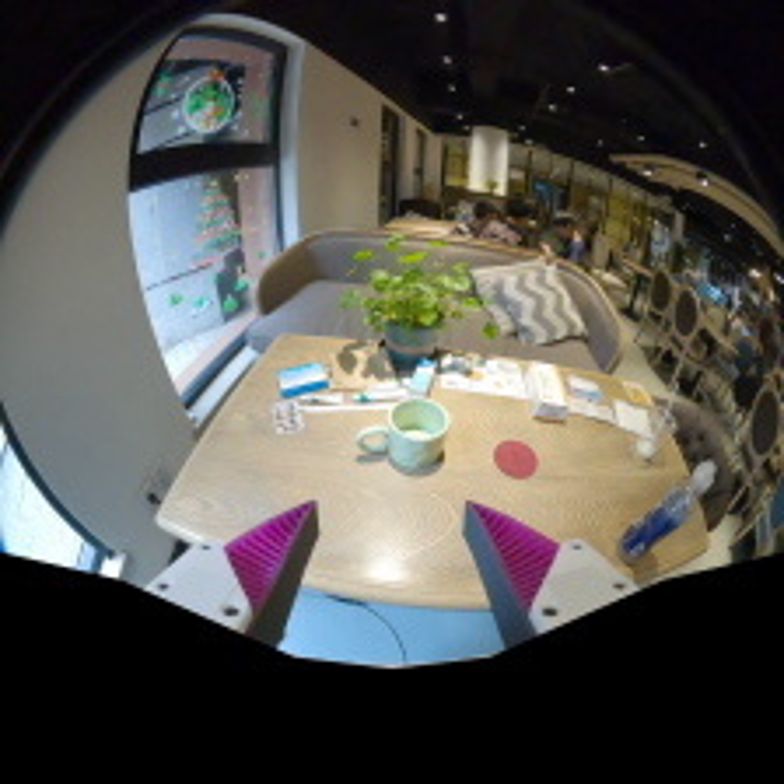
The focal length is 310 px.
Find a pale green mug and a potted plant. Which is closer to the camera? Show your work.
Pale green mug: pixel (421, 428), depth ~ 57.2 cm
Potted plant: pixel (411, 302), depth ~ 63.1 cm
Depths: 57.2 < 63.1
Closer to the camera: pale green mug
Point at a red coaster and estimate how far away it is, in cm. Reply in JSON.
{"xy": [519, 460], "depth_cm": 53.5}
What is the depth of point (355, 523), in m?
0.432
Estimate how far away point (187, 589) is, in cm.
6.0
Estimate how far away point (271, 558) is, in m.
0.092
